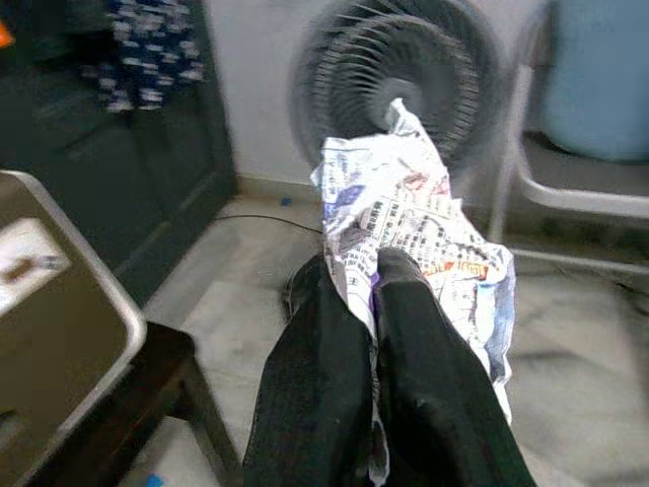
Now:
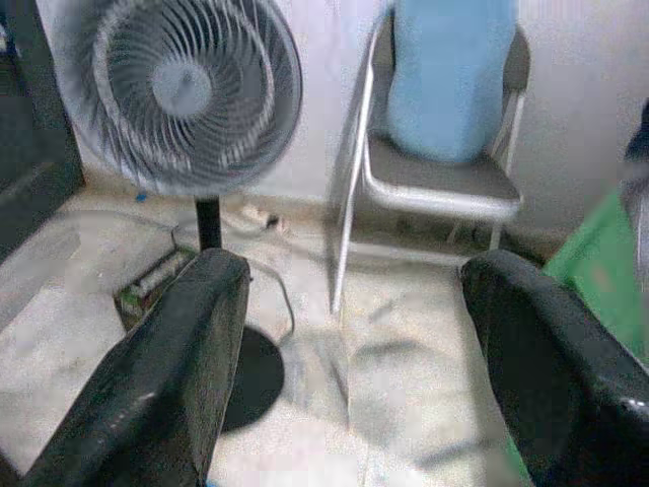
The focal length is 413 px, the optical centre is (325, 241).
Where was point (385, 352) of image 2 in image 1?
[539, 362]
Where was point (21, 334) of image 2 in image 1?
[203, 319]
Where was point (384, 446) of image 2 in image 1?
[549, 462]
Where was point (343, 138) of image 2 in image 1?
hidden
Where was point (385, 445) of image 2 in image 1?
[550, 461]
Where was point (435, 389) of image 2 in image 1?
[601, 405]
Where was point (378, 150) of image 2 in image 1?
[533, 149]
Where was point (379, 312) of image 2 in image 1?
[527, 319]
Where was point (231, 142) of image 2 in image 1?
hidden
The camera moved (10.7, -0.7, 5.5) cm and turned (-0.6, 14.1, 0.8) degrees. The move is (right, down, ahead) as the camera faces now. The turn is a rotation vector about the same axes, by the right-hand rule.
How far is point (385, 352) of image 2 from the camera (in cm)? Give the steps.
In image 1: (539, 362)
Lens distortion: small
Corrected for the turn = (539, 362) rotated by (0.6, -14.1, -0.8) degrees = (424, 345)
Disparity in x = 424 - 385 = 39 px
Pixels from centre = 424 - 325 = 99 px
Depth = (focal length · move right - pixels from centre · move ahead) / disparity = (413 · 10.7 - 99 · 5.5) / 39 = (4419.1 - 544.5) / 39 = 3874.6 / 39 = 99.3 cm
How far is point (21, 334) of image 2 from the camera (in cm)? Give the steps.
In image 1: (203, 319)
Lens distortion: small
Corrected for the turn = (203, 319) rotated by (0.6, -14.1, -0.8) degrees = (83, 326)
Disparity in x = 83 - 21 = 62 px
Pixels from centre = 83 - 325 = -242 px
Depth = (focal length · move right - pixels from centre · move ahead) / disparity = (413 · 10.7 - (-242) · 5.5) / 62 = (4419.1 - (-1331)) / 62 = 5750.1 / 62 = 92.7 cm
